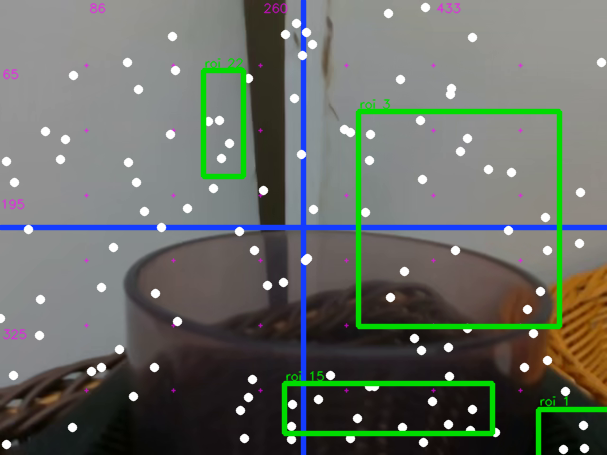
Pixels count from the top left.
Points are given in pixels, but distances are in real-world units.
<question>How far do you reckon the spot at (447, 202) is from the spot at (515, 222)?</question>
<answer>5.9 centimetres.</answer>
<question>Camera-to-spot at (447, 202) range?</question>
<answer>29.9 centimetres.</answer>
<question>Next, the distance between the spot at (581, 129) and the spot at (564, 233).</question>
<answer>7.7 centimetres.</answer>
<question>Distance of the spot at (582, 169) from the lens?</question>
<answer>31.8 centimetres.</answer>
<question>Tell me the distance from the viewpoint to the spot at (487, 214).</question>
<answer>31.3 centimetres.</answer>
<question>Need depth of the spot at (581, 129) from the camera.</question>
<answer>30.3 centimetres.</answer>
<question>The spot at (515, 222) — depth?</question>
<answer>32.2 centimetres.</answer>
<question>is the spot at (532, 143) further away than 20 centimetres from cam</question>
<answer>Yes.</answer>
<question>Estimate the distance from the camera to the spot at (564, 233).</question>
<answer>33.7 centimetres.</answer>
